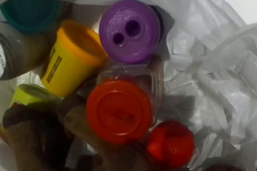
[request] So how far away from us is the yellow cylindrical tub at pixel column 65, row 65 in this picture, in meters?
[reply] That's 0.256 meters.
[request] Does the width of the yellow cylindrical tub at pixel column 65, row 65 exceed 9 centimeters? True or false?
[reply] False.
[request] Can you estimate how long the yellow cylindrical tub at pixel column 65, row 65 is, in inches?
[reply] 2.6 inches end to end.
